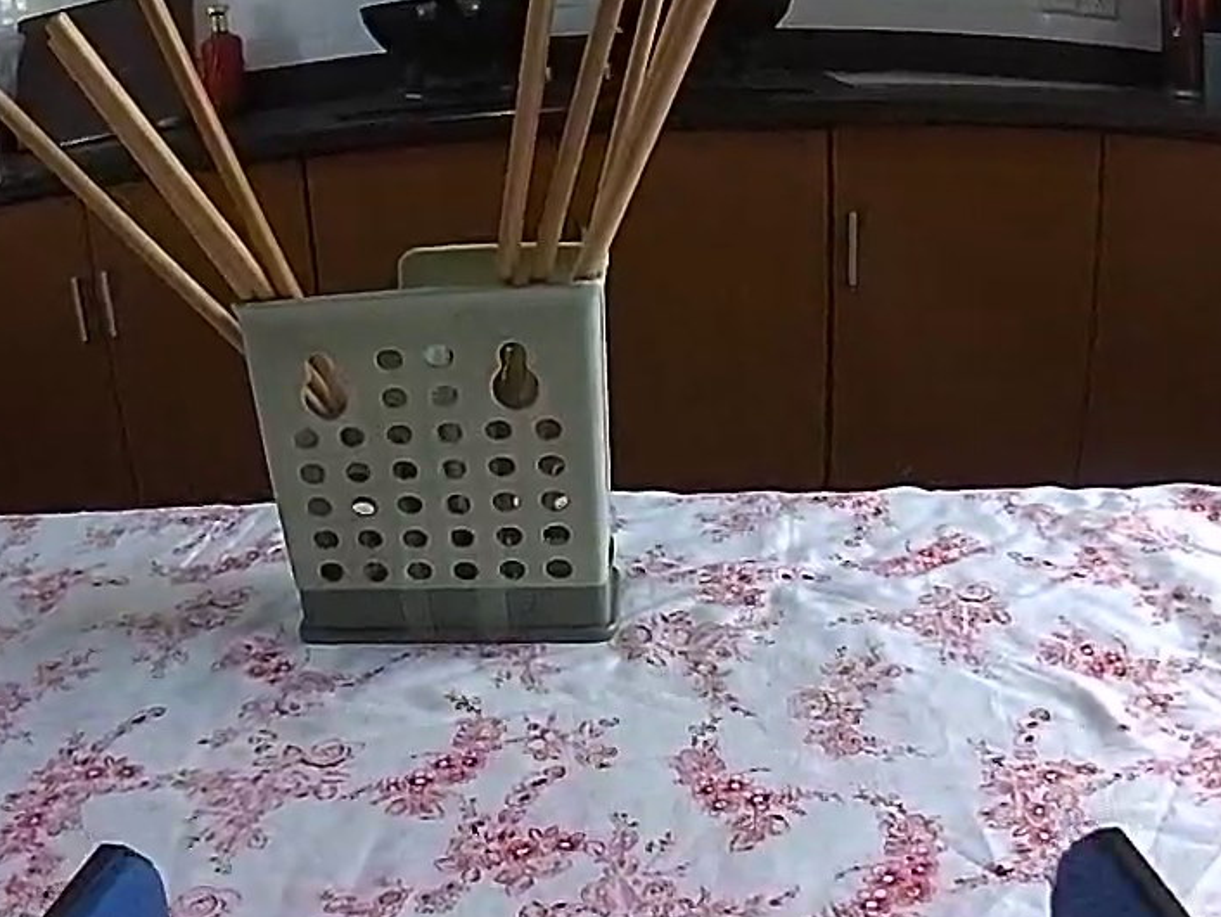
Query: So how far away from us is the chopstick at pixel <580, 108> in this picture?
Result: Along the camera's viewing axis, the chopstick at pixel <580, 108> is 31.1 centimeters out.
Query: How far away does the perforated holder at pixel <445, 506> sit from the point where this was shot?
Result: From the viewpoint of this photo, the perforated holder at pixel <445, 506> is 39.9 centimeters away.
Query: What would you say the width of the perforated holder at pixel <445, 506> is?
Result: Measured across, the perforated holder at pixel <445, 506> comes to 13.0 centimeters.
